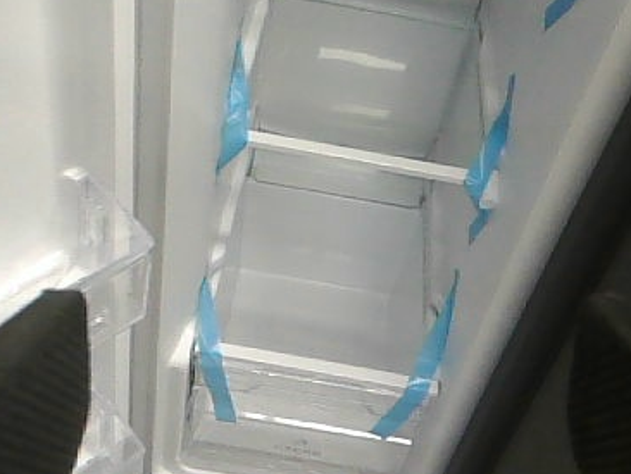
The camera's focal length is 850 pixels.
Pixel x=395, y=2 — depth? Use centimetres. 112.6
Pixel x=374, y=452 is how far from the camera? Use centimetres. 113.0
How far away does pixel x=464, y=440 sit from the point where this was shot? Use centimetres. 98.5
